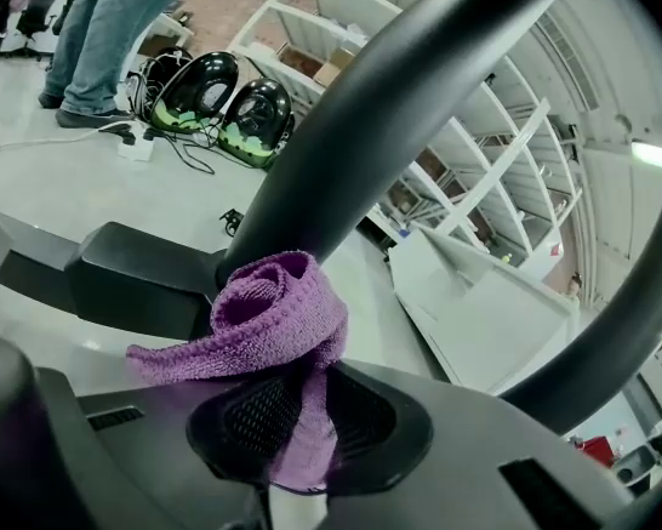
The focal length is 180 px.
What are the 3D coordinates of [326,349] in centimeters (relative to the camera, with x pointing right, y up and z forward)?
(-0.2, -4.8, 9.7)

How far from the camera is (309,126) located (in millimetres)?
62

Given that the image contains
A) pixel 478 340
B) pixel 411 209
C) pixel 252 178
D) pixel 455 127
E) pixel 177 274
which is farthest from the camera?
pixel 411 209

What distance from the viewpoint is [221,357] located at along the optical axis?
6.9 centimetres

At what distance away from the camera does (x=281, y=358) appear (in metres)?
0.081

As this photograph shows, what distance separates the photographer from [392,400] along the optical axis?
0.060 metres

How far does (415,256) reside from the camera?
0.917 metres

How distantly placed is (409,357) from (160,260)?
23.24 inches

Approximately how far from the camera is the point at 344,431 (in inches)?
3.14

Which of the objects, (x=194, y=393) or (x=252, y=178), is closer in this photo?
(x=194, y=393)

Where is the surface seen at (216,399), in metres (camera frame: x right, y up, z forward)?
(-0.046, -0.055, 0.056)

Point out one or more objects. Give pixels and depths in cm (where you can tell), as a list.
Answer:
- TV stand post (382, 101): 4.9 cm
- purple cloth (267, 319)

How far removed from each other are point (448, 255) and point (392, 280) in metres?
0.367

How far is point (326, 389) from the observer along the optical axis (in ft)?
0.314

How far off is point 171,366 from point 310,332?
7.2 cm

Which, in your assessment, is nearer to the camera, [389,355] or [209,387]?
[209,387]

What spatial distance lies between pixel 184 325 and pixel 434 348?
639mm

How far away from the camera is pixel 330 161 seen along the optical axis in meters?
0.061
